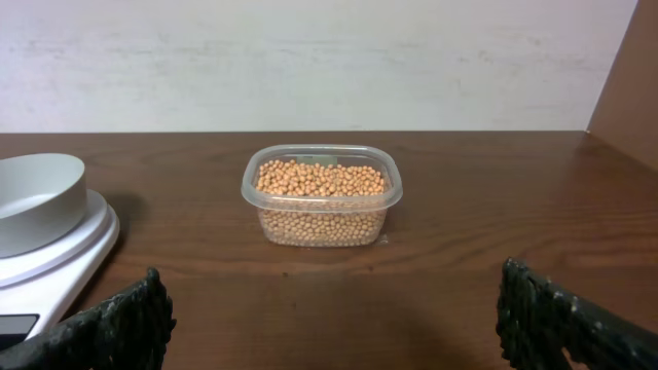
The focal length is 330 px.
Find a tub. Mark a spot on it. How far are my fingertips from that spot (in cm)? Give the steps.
Where the fingertips would meet: pixel (325, 306), depth ≈ 9.5 cm
Tub: pixel (249, 190), depth ≈ 31.7 cm
Ahead = object depth - fingertip depth = 31.7 - 9.5 = 22.2 cm
Right of the fingertips ≈ -7.2 cm
Down from the fingertips ≈ -2.8 cm
Straight-line distance = √(ahead² + right² + down²) = √(22.2² + (-7.2)² + (-2.8)²) = 23.5 cm
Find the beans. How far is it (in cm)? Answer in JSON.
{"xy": [321, 180], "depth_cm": 37.5}
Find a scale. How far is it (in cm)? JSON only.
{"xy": [71, 252], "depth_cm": 28.7}
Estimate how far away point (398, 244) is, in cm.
35.8
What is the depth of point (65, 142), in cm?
54.5
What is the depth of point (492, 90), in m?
0.591
